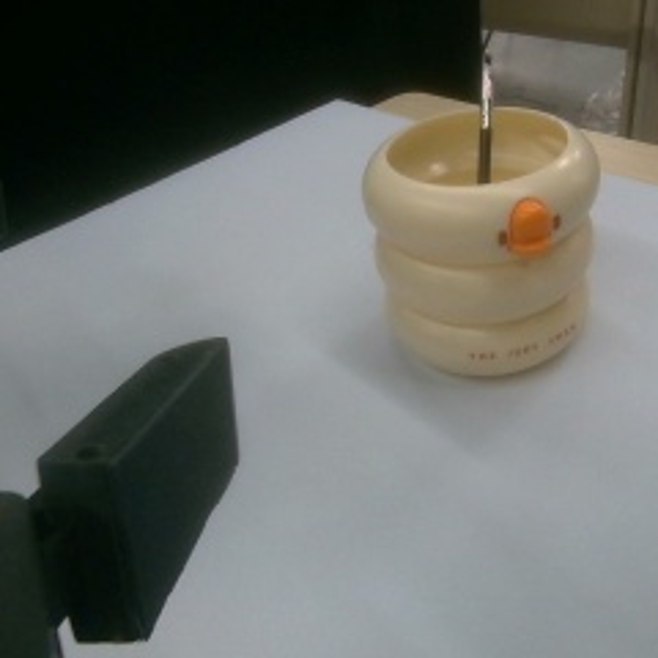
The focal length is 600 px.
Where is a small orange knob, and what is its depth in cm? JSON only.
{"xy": [530, 226], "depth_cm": 22.4}
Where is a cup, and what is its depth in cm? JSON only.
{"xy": [478, 245], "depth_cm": 23.1}
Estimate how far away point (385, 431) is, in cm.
27.0
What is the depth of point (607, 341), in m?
0.295
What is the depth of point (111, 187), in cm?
69.4
